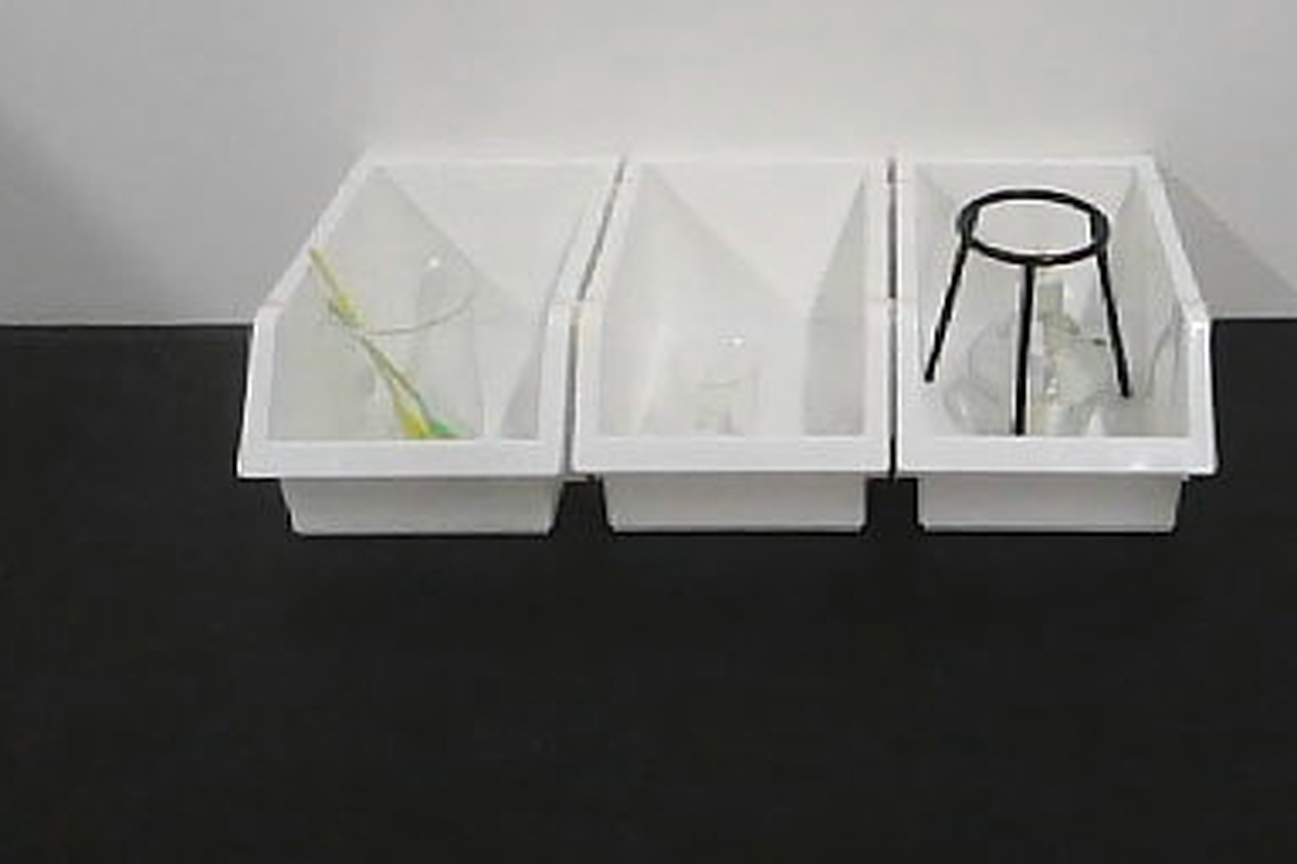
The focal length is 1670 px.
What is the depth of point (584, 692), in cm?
74.8
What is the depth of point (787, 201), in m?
0.989
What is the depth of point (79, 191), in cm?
100.5
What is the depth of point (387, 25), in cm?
95.1
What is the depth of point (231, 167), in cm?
99.7
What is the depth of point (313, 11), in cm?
95.1
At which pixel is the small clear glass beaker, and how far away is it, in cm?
(716, 367), 97.0 cm
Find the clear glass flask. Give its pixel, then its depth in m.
(1071, 391), 0.920 m
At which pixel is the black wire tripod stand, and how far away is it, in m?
(1092, 252), 0.988 m
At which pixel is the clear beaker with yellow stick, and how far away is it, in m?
(418, 347), 0.990 m
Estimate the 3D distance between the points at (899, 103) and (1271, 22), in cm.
22.0
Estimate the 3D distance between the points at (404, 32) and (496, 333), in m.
0.191
